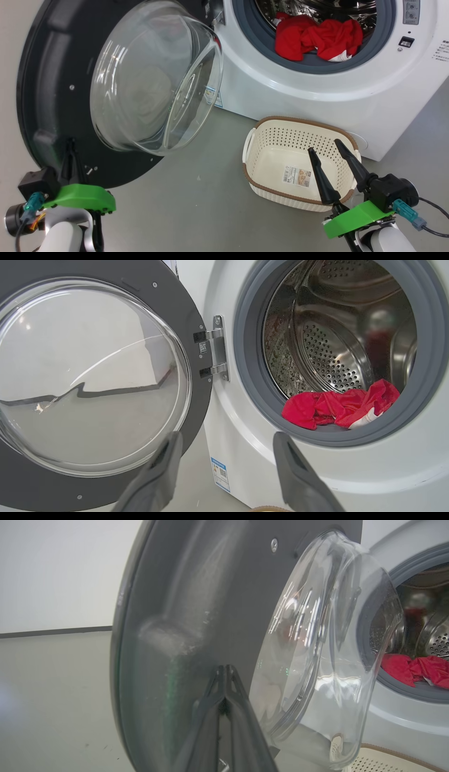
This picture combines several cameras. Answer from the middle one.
Q1. Calculate the distance from the door hinge at pixel (213,352) to the blue sticker at pixel (220,474).
A1. 373 millimetres

Q2. Would the blue sticker at pixel (220,474) be more than 1000 millimetres from the camera in this shot? (yes/no)
A2. No

Q3. Which of pixel (241,277) and pixel (257,390) is the camera farther from?
A3. Pixel (257,390)

Q4. Distance of the door hinge at pixel (213,352) from camera < 330 millimetres? (yes/no)
A4. No

Q5. Check: pixel (346,504) nearer than 160 millimetres to camera? (yes/no)
A5. No

